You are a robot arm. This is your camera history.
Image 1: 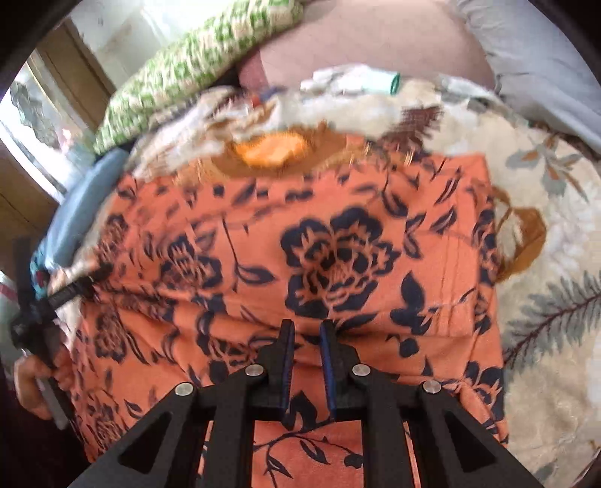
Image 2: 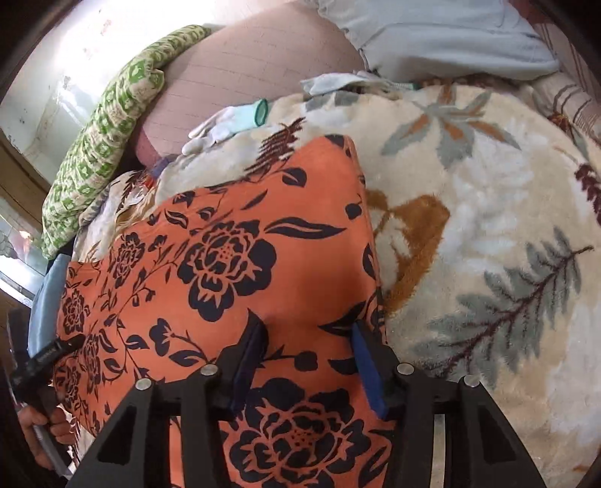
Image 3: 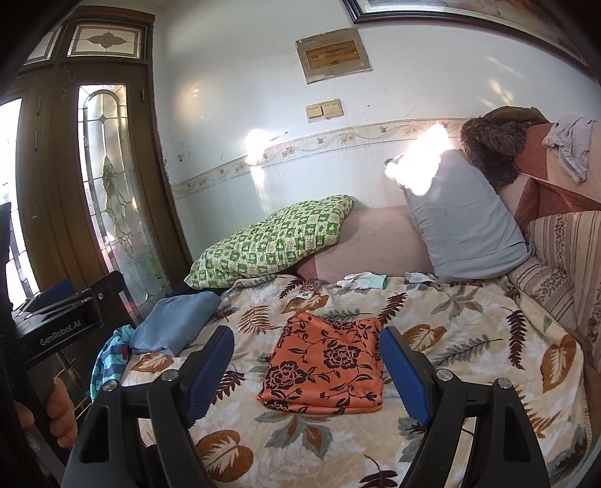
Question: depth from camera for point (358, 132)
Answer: 0.899 meters.

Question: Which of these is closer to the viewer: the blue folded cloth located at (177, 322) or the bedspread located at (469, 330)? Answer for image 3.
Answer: The bedspread.

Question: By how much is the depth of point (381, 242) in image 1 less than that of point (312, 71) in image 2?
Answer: 0.128 meters.

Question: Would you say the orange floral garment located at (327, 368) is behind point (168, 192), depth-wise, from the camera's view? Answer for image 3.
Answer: No.

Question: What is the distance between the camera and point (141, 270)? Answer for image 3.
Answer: 1.076 meters.

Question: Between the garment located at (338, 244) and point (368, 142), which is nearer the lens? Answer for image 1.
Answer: The garment located at (338, 244).

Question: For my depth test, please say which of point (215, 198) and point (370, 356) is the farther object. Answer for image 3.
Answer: Point (215, 198).

